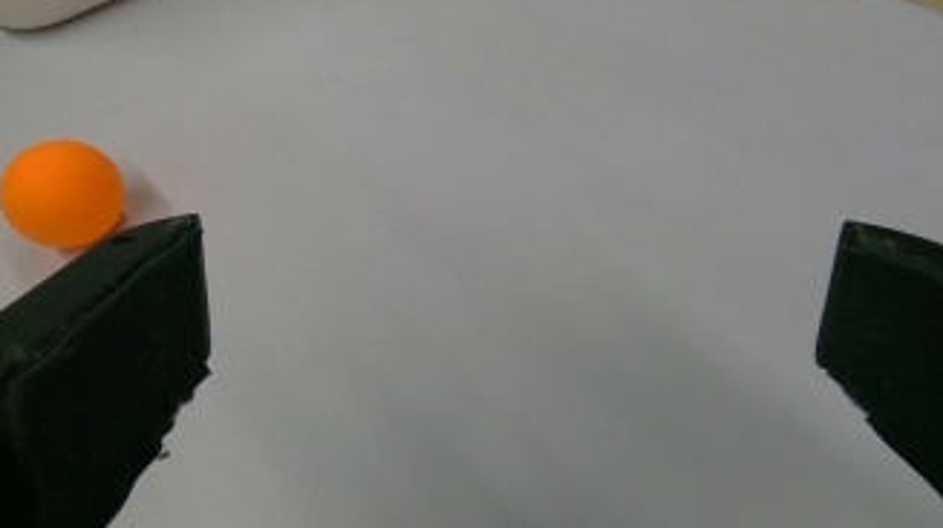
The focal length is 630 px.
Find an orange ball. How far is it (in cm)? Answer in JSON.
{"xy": [62, 180], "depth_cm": 22.0}
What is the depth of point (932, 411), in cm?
6.4
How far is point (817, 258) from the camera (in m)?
0.216
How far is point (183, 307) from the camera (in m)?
0.081
